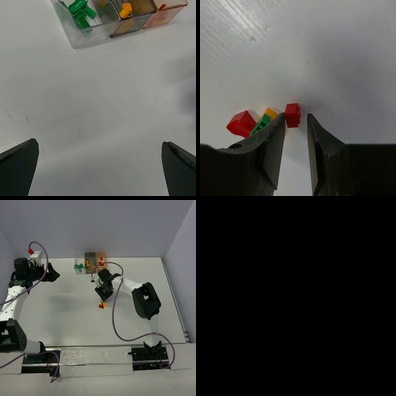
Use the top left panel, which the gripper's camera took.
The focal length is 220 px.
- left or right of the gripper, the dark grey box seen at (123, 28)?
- Pretty sure it's right.
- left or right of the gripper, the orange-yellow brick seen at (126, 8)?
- Pretty sure it's right.
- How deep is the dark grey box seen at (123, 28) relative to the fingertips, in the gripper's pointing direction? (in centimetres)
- I'd say 31.3 cm.
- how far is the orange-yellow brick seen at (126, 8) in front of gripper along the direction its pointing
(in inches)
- Around 15.0 in to go.
